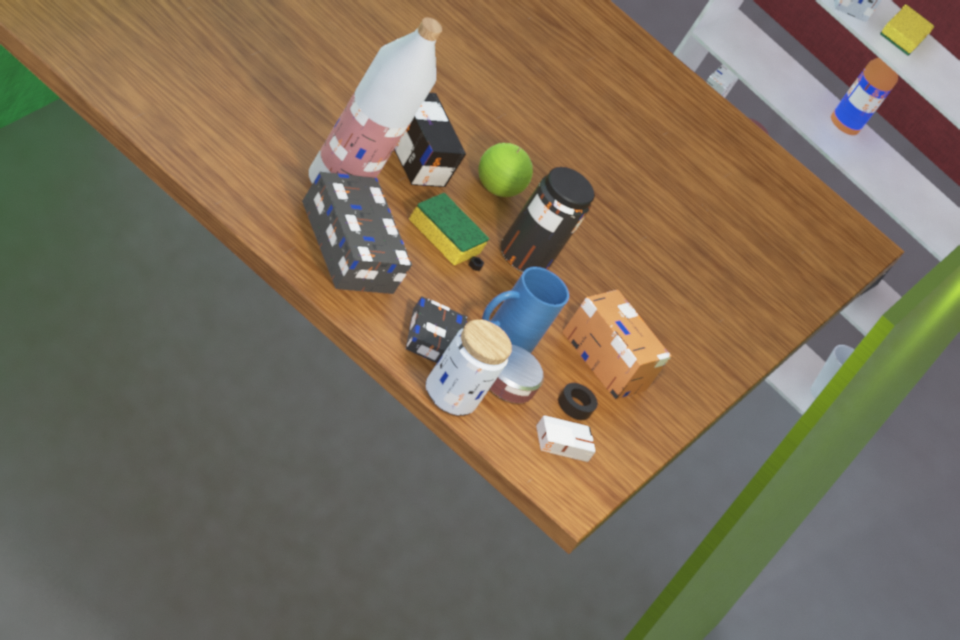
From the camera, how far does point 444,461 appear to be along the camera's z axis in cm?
528.8

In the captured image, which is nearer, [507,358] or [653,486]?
[507,358]

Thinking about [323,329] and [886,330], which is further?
[323,329]

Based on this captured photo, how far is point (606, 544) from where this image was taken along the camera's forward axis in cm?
533.6

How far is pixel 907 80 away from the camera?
5.486 metres

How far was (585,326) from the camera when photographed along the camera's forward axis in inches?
167.03

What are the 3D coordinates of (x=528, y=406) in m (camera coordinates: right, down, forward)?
(0.067, 0.119, 4.130)

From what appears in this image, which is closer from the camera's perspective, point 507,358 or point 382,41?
point 507,358

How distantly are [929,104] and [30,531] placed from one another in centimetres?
272.7

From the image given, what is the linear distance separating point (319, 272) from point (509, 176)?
1.301 feet

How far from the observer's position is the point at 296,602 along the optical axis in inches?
192.36

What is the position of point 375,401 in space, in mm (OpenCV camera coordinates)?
(-185, 144, 5312)

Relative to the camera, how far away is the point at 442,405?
403.1 centimetres

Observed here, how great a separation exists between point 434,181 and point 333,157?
0.212 meters

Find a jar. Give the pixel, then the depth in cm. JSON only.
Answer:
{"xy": [548, 219], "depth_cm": 425.7}

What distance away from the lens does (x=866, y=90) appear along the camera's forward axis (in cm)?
565.0

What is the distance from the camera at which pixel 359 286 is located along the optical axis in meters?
4.123

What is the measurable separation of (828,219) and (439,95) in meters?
0.693

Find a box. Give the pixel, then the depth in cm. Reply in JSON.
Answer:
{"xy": [433, 329], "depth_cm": 410.4}
